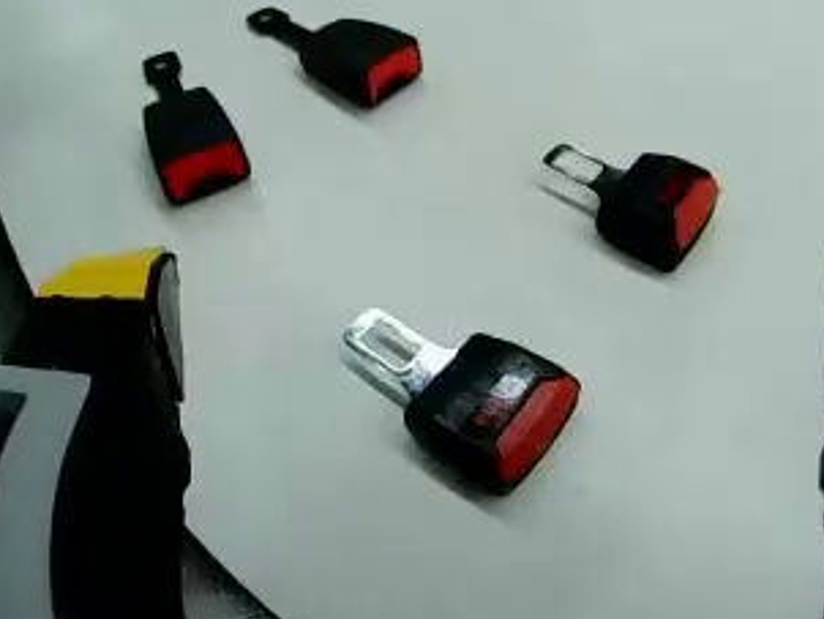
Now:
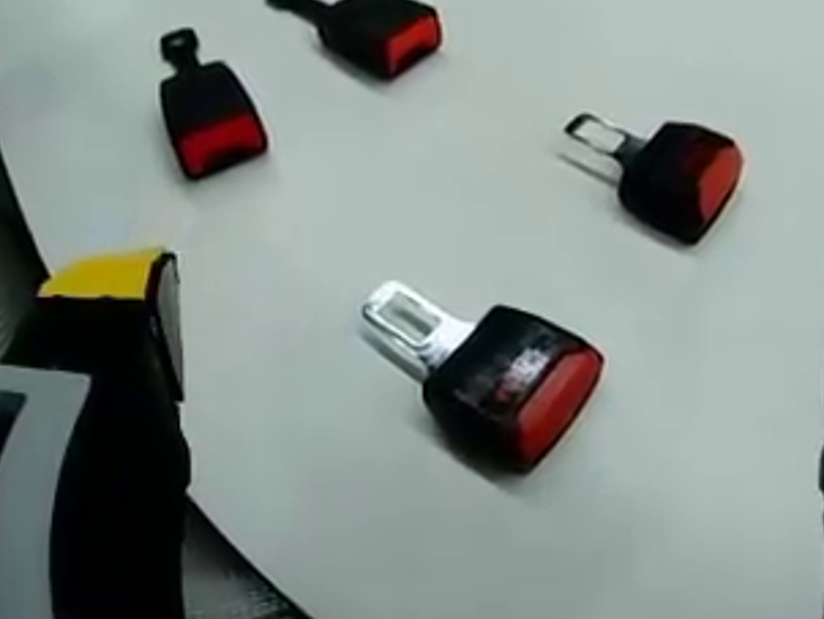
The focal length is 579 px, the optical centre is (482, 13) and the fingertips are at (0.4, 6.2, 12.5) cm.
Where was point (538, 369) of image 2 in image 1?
[517, 395]
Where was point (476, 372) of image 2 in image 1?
[455, 397]
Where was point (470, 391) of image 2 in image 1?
[450, 416]
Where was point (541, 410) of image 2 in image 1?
[520, 435]
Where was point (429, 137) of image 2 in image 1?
[410, 166]
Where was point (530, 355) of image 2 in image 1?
[509, 382]
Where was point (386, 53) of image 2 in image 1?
[366, 81]
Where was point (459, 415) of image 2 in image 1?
[440, 439]
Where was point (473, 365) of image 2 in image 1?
[453, 390]
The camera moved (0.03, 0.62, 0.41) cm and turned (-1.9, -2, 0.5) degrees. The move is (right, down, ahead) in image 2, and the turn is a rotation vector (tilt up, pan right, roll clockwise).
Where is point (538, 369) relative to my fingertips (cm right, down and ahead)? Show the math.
Same point in image 1: (517, 395)
Lens distortion: too large to triangulate
Depth ≈ 16.0 cm
Right of the camera ≈ 1.8 cm
Down from the camera ≈ 11.5 cm
Offset = (right, down, depth) − fingertips = (1.8, 11.5, 16.0) − (0.4, 6.2, 12.5) = (1.4, 5.3, 3.5) cm
Between the fingers? no
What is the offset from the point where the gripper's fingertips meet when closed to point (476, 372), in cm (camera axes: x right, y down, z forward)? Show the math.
Same point in image 1: (455, 397)
Lens distortion: too large to triangulate
Depth ≈ 16.1 cm
Right of the camera ≈ -0.2 cm
Down from the camera ≈ 11.6 cm
Offset = (right, down, depth) − fingertips = (-0.2, 11.6, 16.1) − (0.4, 6.2, 12.5) = (-0.6, 5.4, 3.6) cm
Between the fingers? no
